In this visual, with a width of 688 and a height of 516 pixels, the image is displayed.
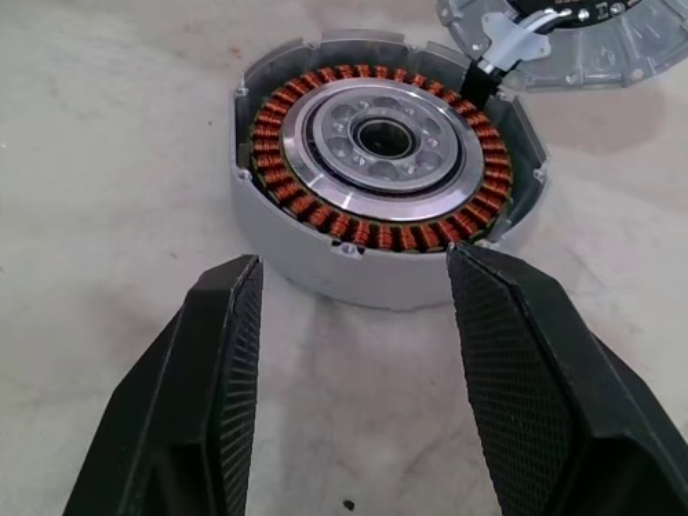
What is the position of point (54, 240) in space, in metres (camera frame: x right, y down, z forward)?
(-0.088, -0.005, 0.159)

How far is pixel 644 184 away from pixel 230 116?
0.149 meters

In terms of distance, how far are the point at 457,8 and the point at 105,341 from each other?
14.9 centimetres

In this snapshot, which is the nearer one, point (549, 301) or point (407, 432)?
point (549, 301)

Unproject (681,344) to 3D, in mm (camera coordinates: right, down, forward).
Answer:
(98, 25, 165)

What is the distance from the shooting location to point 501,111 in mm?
176

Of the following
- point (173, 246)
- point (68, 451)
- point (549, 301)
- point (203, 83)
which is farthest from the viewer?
point (203, 83)

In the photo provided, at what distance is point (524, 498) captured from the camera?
0.075m

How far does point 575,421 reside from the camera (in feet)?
0.209

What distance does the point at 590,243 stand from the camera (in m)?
0.182

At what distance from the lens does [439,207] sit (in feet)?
0.493

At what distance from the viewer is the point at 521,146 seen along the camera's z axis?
0.167 m

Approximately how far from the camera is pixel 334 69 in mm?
185

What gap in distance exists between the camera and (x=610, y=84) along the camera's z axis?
157 millimetres

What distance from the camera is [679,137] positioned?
0.219 meters

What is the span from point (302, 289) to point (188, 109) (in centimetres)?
8.9

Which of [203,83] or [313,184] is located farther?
[203,83]

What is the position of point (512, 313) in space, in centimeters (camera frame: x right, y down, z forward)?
(2.3, 0.8, 7.7)

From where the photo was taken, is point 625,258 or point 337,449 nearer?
point 337,449

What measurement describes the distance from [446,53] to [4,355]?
6.36 inches

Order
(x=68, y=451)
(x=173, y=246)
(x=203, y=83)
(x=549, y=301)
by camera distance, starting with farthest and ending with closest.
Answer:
(x=203, y=83)
(x=173, y=246)
(x=68, y=451)
(x=549, y=301)

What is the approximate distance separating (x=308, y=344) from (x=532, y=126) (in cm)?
9.2

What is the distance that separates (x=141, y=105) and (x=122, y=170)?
0.107 ft
